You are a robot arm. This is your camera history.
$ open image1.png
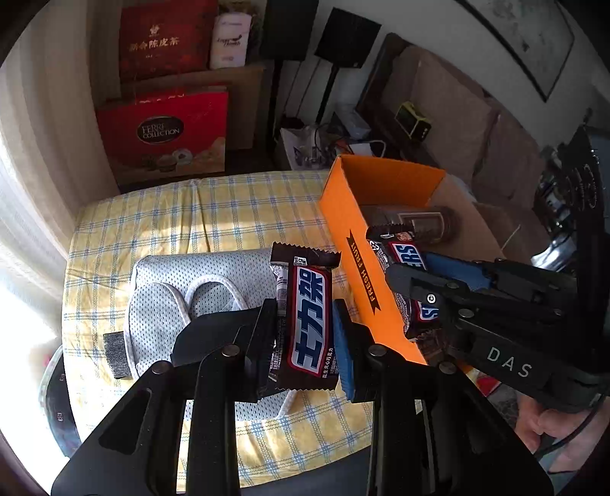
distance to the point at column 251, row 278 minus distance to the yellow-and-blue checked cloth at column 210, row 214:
-5.6 centimetres
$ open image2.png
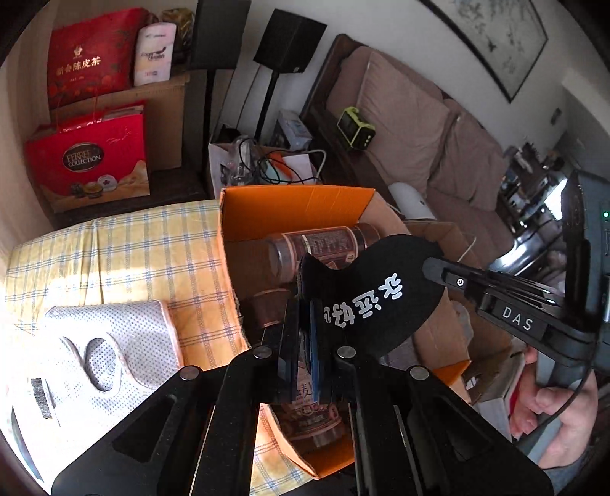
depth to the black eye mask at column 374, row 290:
17.5 centimetres
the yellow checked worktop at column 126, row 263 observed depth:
23.9 centimetres
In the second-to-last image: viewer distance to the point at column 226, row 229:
29.5 centimetres
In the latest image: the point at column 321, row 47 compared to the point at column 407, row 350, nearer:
the point at column 407, row 350
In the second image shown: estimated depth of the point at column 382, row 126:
74.2 centimetres
